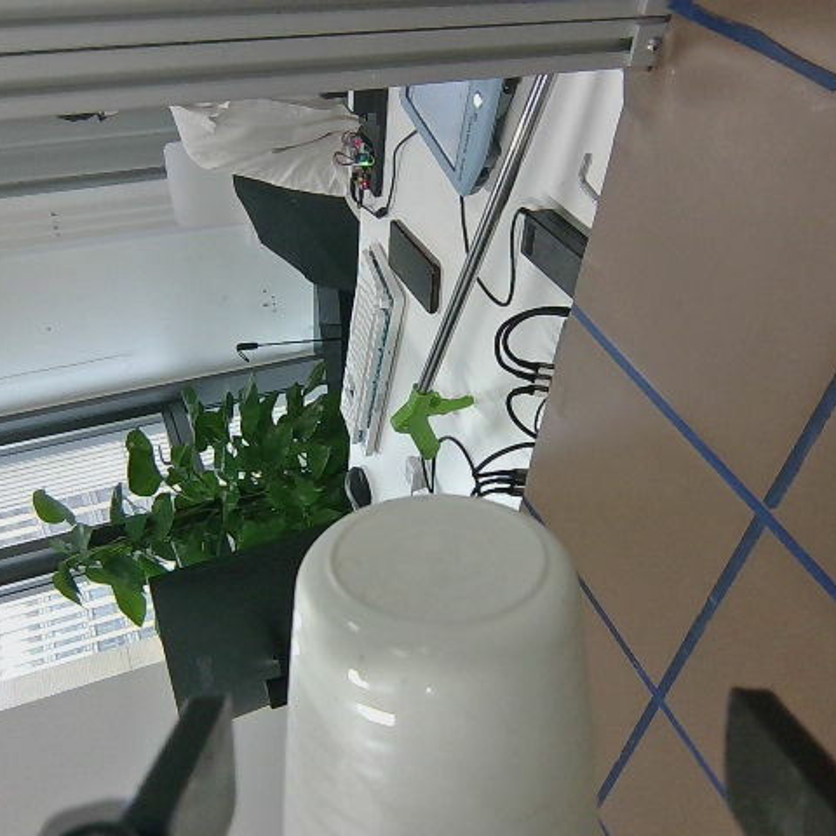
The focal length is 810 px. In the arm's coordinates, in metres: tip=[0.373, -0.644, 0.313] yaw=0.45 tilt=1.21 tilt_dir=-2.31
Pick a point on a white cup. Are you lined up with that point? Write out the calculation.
White cup: at (439, 706)
Where the gripper would land if lowered straight down: (474, 709)
Offset right in the image ≈ 0.011 m (measured parallel to the ground, though from here the point appears left of the landing spot)
Offset up in the image ≈ 0.017 m
Image right, in the arm's axes = (cos(yaw), sin(yaw)) = (cos(0.45), sin(0.45)) = (0.900, 0.435)
Image up, in the arm's axes = (-sin(yaw), cos(yaw)) = (-0.435, 0.900)
Move = offset right × image right + offset up × image up = 0.011 × (0.900, 0.435) + 0.017 × (-0.435, 0.900) = (0.003, 0.020) m
Target = tip + move = (0.373, -0.644) + (0.003, 0.020) = (0.376, -0.624) m
Distance to move = √(0.003² + 0.020²) = 0.02022 m
Lined up (within 0.02 m)? 0.02022 ≥ 0.02, so no
